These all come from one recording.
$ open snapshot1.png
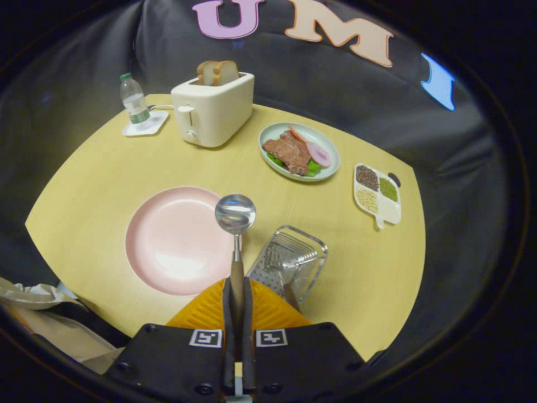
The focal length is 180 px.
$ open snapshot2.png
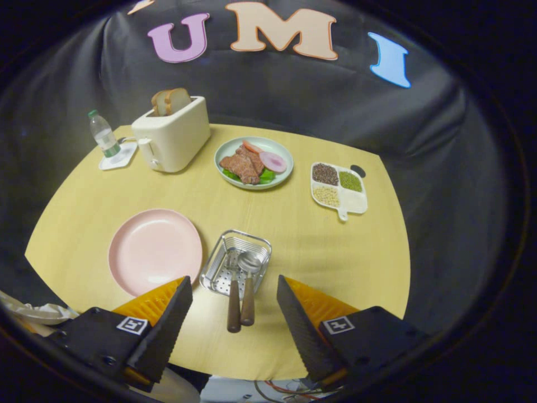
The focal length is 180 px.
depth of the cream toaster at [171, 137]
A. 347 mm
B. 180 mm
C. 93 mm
A. 347 mm
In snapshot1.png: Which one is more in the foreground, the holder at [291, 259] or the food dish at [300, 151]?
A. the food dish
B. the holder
B. the holder
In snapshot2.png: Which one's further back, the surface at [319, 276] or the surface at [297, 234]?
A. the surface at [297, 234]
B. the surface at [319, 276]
A. the surface at [297, 234]
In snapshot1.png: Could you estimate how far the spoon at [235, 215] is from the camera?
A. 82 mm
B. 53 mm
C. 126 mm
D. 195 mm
D. 195 mm
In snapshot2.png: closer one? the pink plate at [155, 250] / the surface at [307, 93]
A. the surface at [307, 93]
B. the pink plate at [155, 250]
B. the pink plate at [155, 250]
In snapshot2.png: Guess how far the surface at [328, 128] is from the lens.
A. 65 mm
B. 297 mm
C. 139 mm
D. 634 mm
D. 634 mm
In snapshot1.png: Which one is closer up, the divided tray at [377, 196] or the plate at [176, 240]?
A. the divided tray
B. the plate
B. the plate
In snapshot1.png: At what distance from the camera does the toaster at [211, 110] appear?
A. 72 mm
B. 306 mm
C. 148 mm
B. 306 mm
